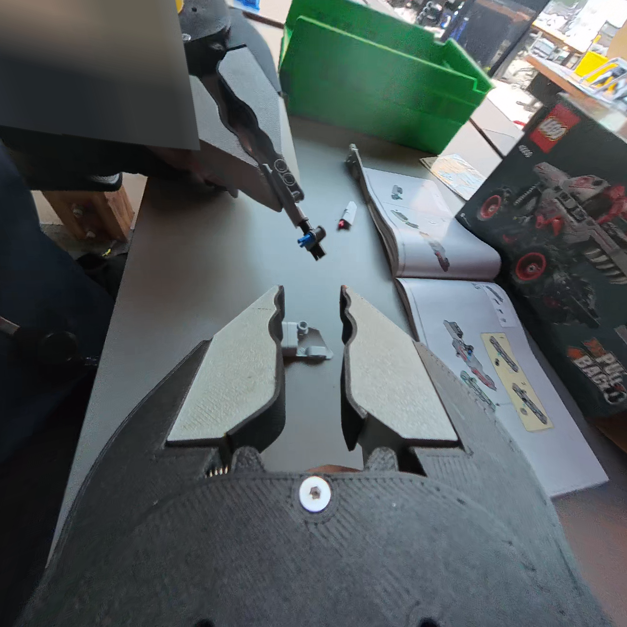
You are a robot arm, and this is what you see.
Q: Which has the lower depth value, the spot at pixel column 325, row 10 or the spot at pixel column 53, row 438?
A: The spot at pixel column 53, row 438 is closer to the camera.
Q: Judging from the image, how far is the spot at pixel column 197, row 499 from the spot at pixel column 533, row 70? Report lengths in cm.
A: It's about 587.5 cm.
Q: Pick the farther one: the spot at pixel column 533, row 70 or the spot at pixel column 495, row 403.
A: The spot at pixel column 533, row 70 is deeper.
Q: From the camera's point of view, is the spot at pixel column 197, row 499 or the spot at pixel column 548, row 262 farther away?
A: Probably the spot at pixel column 548, row 262.
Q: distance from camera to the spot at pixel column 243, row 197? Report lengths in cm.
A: The depth is 27.6 cm.
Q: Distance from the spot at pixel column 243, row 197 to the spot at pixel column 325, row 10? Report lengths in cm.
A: 41.5 cm or so.
